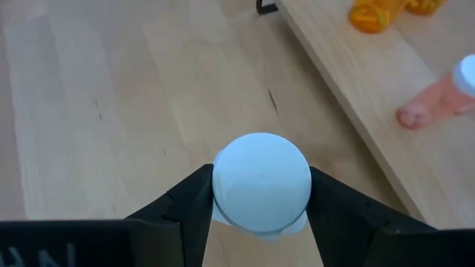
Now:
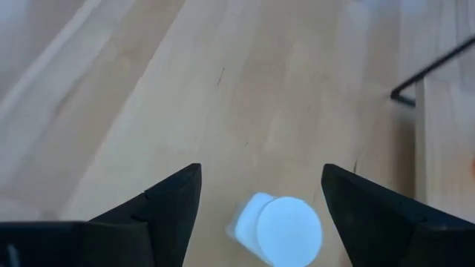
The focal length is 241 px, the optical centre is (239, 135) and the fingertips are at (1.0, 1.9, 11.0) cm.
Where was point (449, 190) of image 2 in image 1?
[344, 58]
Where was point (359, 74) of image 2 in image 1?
[219, 13]
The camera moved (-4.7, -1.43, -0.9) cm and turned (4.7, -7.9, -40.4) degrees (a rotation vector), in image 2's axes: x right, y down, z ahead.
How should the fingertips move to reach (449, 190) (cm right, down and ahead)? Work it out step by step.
In image 1: (344, 58)
Lens distortion: small
With the camera's turn undone = (344, 58) rotated by (-4.7, 7.9, 40.4) degrees = (403, 176)
Disparity in x = 403 - 449 = -46 px
Pixels from centre = 403 - 239 = 164 px
Depth = (focal length * move right - pixels from centre * move ahead) / disparity = (241 * (-4.7) - 164 * (-0.9)) / (-46) = (-1132.7 - (-147.6)) / (-46) = -985.1 / (-46) = 21.4 cm
Right of the camera ~ 18.9 cm
Down from the camera ~ 4.9 cm
Offset = (right, down, depth) - fingertips = (18.9, 4.9, 21.4) - (1.0, 1.9, 11.0) = (17.9, 3.0, 10.4) cm
Would closing now pinch that exact spot? no
